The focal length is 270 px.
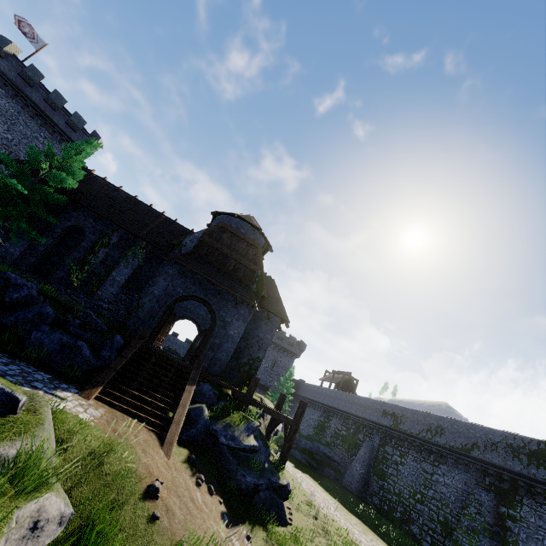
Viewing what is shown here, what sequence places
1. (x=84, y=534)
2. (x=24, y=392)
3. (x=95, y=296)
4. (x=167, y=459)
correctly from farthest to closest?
(x=95, y=296), (x=167, y=459), (x=24, y=392), (x=84, y=534)

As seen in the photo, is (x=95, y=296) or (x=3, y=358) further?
(x=95, y=296)

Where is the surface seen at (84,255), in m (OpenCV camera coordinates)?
(-12.42, -1.15, 17.94)

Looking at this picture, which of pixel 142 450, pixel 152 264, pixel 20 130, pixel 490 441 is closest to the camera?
pixel 142 450

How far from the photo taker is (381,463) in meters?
30.0

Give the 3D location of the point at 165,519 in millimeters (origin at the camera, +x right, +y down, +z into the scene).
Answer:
(-2532, 5776, 6406)

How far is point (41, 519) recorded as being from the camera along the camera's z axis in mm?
4141

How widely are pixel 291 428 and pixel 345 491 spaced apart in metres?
20.8

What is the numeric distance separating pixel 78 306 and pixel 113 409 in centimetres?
1094

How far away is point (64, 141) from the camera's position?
32.0m

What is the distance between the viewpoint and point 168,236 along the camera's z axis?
2064 centimetres

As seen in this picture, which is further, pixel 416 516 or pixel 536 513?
pixel 416 516

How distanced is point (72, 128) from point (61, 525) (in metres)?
39.8

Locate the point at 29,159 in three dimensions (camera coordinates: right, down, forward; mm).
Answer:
(-14017, -6554, 15711)

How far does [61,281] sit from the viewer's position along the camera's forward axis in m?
17.2

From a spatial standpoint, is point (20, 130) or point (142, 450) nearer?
point (142, 450)

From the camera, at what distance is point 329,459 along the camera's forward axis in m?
33.3

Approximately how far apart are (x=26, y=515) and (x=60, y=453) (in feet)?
7.05

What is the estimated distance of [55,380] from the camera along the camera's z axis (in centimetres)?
870

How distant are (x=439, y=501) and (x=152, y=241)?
31.7 meters

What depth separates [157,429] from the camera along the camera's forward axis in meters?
9.27

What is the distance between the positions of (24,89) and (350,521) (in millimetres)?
48021

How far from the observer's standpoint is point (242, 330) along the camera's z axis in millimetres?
17234
